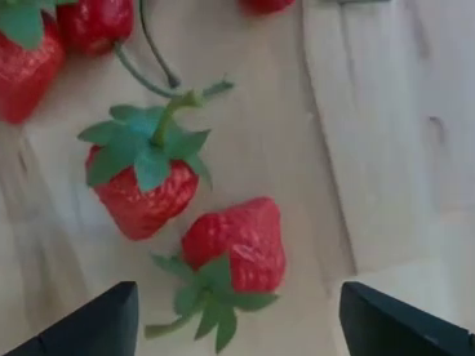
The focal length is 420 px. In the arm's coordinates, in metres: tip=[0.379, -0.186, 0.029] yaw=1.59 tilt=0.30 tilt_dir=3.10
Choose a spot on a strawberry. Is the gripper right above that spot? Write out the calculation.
Strawberry: at (229, 266)
Going straight down, the gripper lands at: (249, 294)
Offset right in the image ~ -0.006 m
Offset up in the image ~ 0.008 m
Image right, in the arm's axes = (cos(yaw), sin(yaw)) = (cos(1.59), sin(1.59)) = (-0.019, 1.000)
Image up, in the arm's axes = (-sin(yaw), cos(yaw)) = (-1.000, -0.019)
Move = offset right * image right + offset up * image up = -0.006 * (-0.019, 1.000) + 0.008 * (-1.000, -0.019) = (-0.008, -0.006) m
Target = tip + move = (0.379, -0.186) + (-0.008, -0.006) = (0.371, -0.192) m
Length of the move = sqrt((-0.008)**2 + (-0.006)**2) = 0.010 m
Lined up (within 0.02 m)? 0.010 < 0.02, so yes
